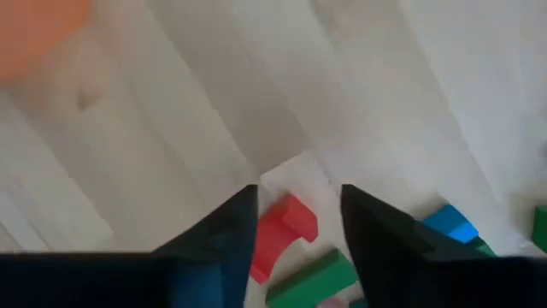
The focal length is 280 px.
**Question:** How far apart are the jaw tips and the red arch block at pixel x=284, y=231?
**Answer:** It measures 12cm.

